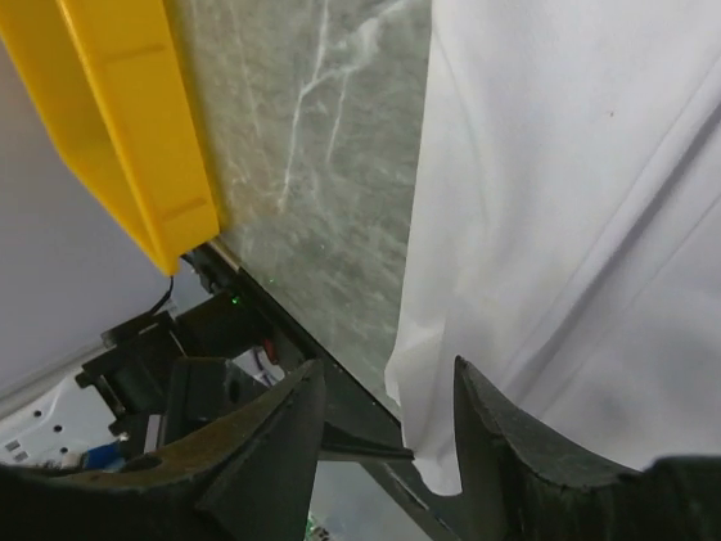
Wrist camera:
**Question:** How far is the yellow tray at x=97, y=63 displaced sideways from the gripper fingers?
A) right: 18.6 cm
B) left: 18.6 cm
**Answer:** B)

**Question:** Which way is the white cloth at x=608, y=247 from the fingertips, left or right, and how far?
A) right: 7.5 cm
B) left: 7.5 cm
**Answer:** A)

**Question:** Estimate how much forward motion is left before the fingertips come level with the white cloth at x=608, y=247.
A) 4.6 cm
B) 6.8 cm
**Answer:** A)

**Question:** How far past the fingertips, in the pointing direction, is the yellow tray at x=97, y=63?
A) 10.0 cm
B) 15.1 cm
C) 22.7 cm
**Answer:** C)

